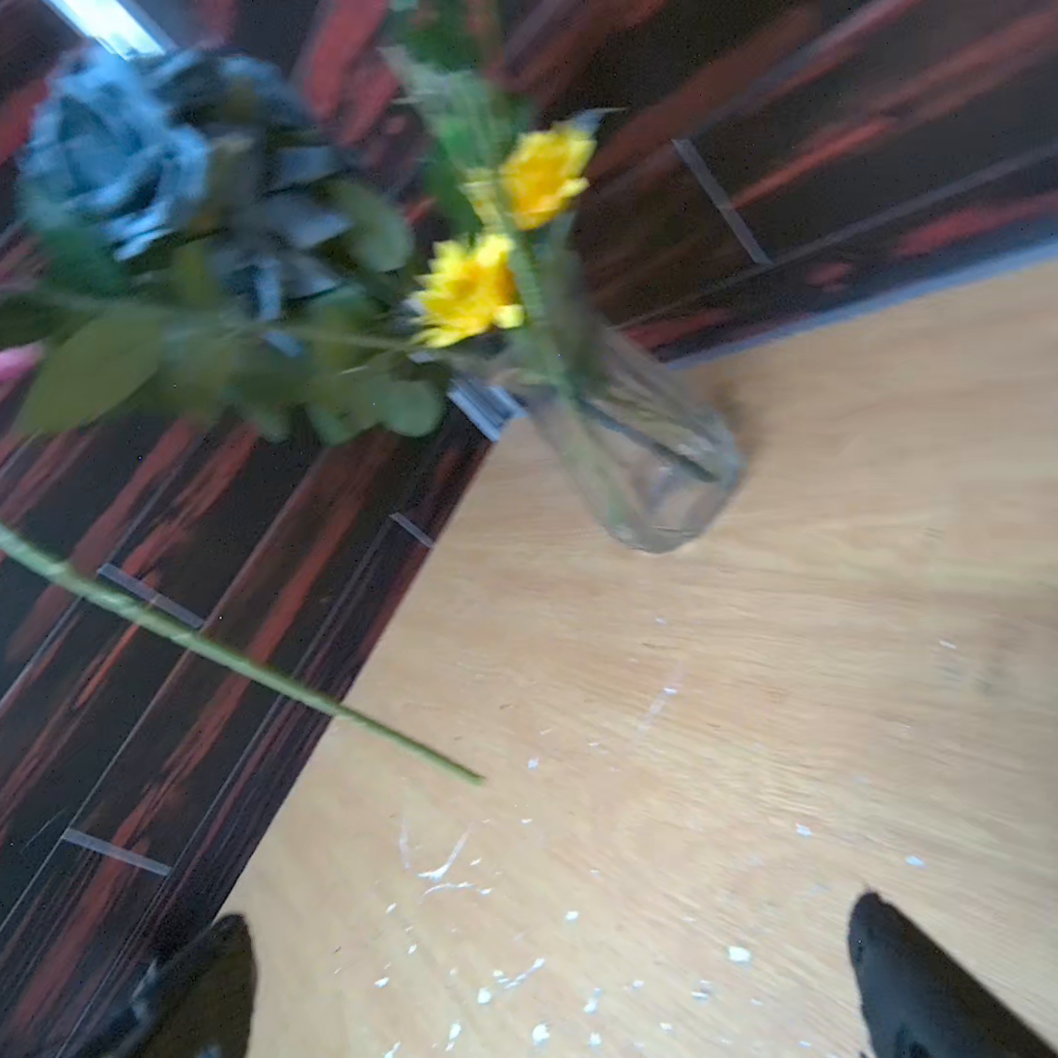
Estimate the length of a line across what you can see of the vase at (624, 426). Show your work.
True span ≈ 9.2 cm
Edge pixels: (568, 476), (680, 377)
Span in pixels = √((680 − 568)² + (476 − 377)²) = 149 px
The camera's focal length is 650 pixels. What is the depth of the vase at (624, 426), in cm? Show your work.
Distance from the camera = focal length × true span ÷ span in pixels = 650 × 9.2 ÷ 149 = 40.1 cm
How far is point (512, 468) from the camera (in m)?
0.73
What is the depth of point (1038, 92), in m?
0.34
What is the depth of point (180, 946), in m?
0.71
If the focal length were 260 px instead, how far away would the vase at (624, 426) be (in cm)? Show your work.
Distance from the camera = focal length × true span ÷ span in pixels = 260 × 9.2 ÷ 149 = 16.1 cm
